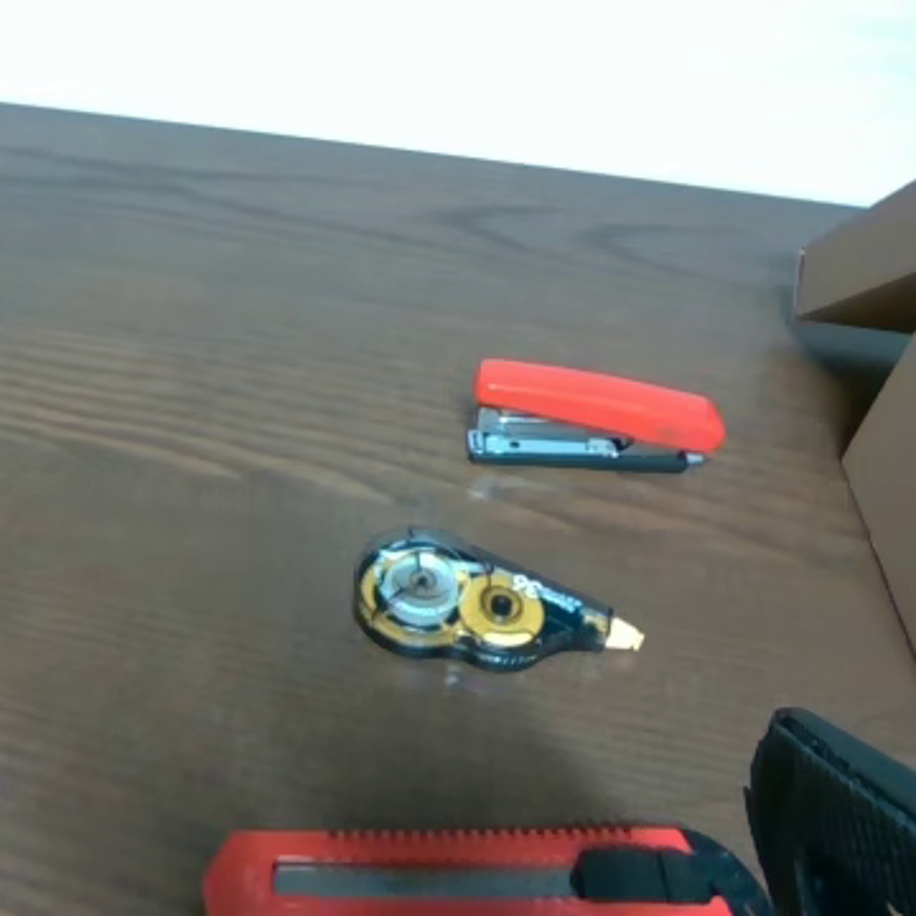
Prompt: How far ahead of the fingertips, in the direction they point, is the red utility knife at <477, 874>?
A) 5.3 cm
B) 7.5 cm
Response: B)

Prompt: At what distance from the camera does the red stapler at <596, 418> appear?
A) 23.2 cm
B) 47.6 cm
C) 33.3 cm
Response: C)

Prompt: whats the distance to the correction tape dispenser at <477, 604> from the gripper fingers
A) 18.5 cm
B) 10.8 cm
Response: A)

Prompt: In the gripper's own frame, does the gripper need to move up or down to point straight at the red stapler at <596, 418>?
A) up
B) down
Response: B)

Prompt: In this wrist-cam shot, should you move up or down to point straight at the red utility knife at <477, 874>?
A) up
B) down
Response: B)

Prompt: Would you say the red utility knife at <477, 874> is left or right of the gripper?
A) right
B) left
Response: A)

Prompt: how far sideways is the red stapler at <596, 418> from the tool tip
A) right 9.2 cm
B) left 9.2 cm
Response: A)

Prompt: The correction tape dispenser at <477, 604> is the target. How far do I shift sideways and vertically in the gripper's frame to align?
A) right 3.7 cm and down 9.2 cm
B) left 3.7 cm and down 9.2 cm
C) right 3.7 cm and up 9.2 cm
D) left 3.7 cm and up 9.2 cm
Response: A)

